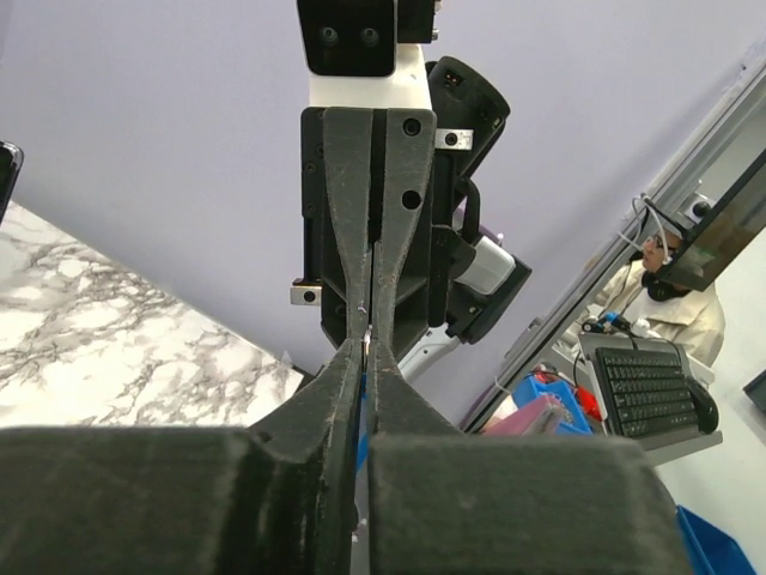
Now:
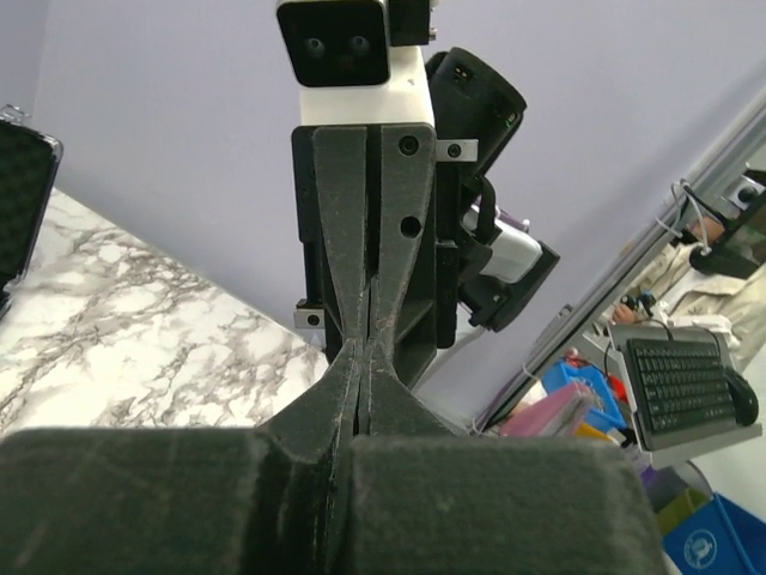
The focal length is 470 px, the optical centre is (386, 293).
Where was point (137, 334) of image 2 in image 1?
[98, 351]
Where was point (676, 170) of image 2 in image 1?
[636, 187]
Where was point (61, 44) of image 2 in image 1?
[23, 54]
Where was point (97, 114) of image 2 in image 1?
[60, 126]
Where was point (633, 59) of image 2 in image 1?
[593, 81]
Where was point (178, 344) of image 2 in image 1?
[143, 361]
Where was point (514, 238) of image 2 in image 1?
[491, 248]
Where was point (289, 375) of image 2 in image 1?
[259, 392]
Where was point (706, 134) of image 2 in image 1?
[662, 153]
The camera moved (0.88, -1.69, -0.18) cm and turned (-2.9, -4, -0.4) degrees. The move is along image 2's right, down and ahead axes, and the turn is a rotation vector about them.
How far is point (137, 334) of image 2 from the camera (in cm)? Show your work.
In image 1: (98, 351)
Lens distortion: small
With the camera's turn undone = (98, 351) rotated by (2.9, 4, 0.4) degrees = (142, 323)
Parallax in y = 323 - 334 = -11 px
Pixels from centre = 323 - 293 = 30 px
Depth = (focal length * move down - pixels from centre * move ahead) / parallax = (470 * (-1.69) - 30 * (-0.18)) / (-11) = (-794.3 - (-5.4)) / (-11) = -788.9 / (-11) = 71.7 cm
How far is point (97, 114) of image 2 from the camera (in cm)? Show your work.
In image 1: (60, 126)
Lens distortion: small
With the camera's turn undone = (60, 126) rotated by (2.9, 4, 0.4) degrees = (102, 105)
Parallax in y = 105 - 114 = -9 px, too small to triangulate
Estimated depth ~ 84.8 cm
